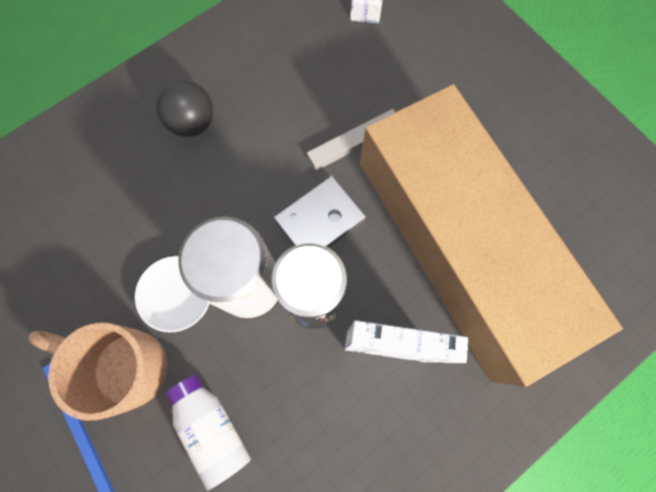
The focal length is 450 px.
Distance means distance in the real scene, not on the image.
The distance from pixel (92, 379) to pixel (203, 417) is 12.3 cm.
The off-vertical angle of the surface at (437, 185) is 90°.
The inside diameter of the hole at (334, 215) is 1.4 cm.
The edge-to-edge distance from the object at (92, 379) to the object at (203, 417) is 1.2 cm.
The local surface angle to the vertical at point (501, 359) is 0°.
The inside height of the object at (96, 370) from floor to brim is 6.2 cm.
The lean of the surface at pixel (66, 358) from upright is 1°.
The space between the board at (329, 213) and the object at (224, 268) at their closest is 2.7 cm.
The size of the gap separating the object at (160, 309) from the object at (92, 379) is 0.8 cm.
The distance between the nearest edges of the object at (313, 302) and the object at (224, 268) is 0.9 cm.
